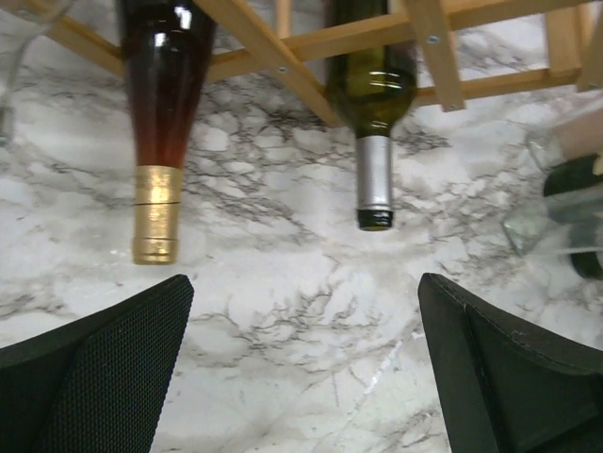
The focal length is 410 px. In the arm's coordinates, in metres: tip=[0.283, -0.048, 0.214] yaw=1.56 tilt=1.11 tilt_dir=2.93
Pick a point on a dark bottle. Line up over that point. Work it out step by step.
Dark bottle: at (166, 28)
Spot straight below the gripper: (219, 299)
Gap right in the image ≈ -0.056 m
Gap up in the image ≈ 0.162 m
Image right, in the arm's axes = (cos(yaw), sin(yaw)) = (cos(1.56), sin(1.56)) = (0.011, 1.000)
Image up, in the arm's axes = (-sin(yaw), cos(yaw)) = (-1.000, 0.011)
Move = gap right × image right + gap up × image up = -0.056 × (0.011, 1.000) + 0.162 × (-1.000, 0.011) = (-0.163, -0.054) m
Goal = tip + move = (0.283, -0.048) + (-0.163, -0.054) = (0.120, -0.102) m
Length of the move = √((-0.163)² + (-0.054)²) = 0.172 m
Lined up before the move (within 0.02 m)? 0.172 ≥ 0.02, so no
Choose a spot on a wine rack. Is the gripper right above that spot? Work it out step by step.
Wine rack: at (430, 24)
Spot straight below the gripper: (219, 299)
Gap right in the image ≈ 0.087 m
Gap up in the image ≈ 0.156 m
Image right, in the arm's axes = (cos(yaw), sin(yaw)) = (cos(1.56), sin(1.56)) = (0.011, 1.000)
Image up, in the arm's axes = (-sin(yaw), cos(yaw)) = (-1.000, 0.011)
Move = gap right × image right + gap up × image up = 0.087 × (0.011, 1.000) + 0.156 × (-1.000, 0.011) = (-0.155, 0.089) m
Goal = tip + move = (0.283, -0.048) + (-0.155, 0.089) = (0.128, 0.041) m
Length of the move = √((-0.155)² + 0.089²) = 0.179 m
Lined up (within 0.02 m)? 0.179 ≥ 0.02, so no
